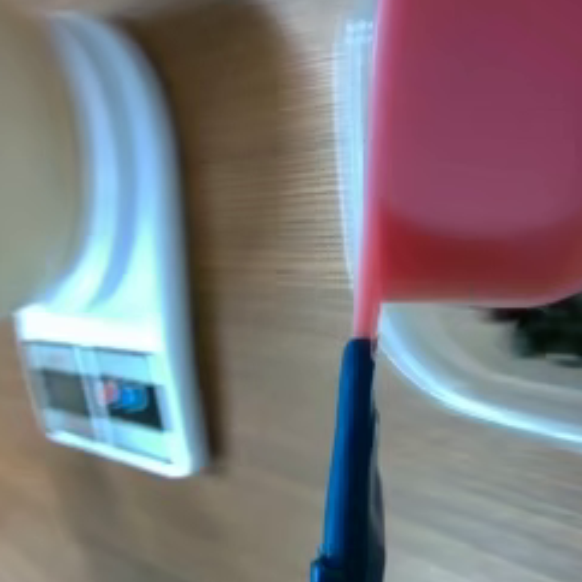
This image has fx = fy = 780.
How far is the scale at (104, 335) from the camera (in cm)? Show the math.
True span ≈ 21.6 cm
Edges: (71, 16), (119, 460)
Apparent span = sqrt((119 - 71)^2 + (460 - 16)^2) = 447 px
Depth = focal length * true span / apparent span = 780 * 21.6 / 447 = 37.7 cm
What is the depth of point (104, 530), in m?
0.474
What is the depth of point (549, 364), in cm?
17.4
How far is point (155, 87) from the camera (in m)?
0.344
